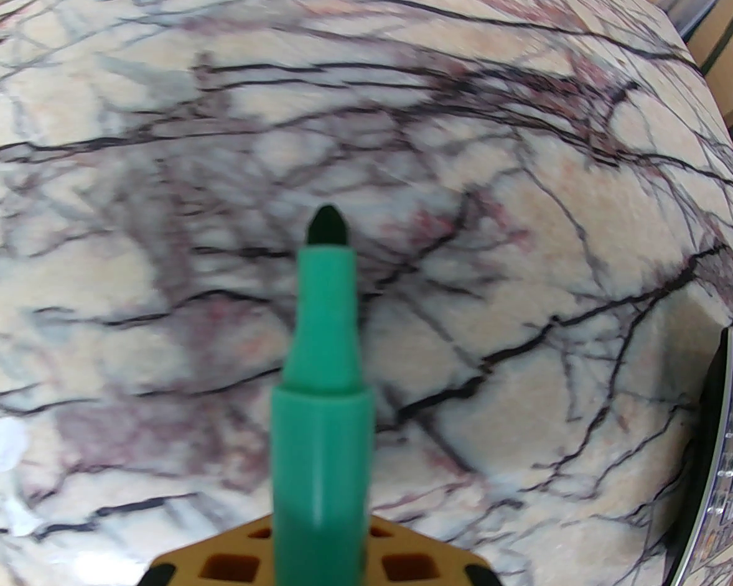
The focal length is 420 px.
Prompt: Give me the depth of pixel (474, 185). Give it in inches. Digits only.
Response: 6.6

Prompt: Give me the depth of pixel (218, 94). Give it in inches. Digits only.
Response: 6.3

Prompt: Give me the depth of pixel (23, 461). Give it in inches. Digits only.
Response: 4.6

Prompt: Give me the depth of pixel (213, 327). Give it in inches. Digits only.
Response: 5.6

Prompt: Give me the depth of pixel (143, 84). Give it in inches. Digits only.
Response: 6.1

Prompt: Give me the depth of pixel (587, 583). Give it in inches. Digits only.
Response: 5.7

